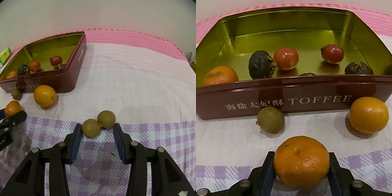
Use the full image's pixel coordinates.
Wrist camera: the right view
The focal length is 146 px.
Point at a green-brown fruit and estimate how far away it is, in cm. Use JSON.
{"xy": [271, 120], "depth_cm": 12.2}
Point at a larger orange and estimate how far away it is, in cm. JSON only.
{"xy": [368, 115], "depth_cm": 11.8}
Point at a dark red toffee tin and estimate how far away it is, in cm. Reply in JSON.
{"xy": [290, 99], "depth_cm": 12.7}
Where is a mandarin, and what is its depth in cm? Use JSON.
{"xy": [302, 161], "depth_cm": 9.2}
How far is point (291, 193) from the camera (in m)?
0.111
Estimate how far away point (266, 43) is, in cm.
21.1
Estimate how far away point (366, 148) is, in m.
0.132
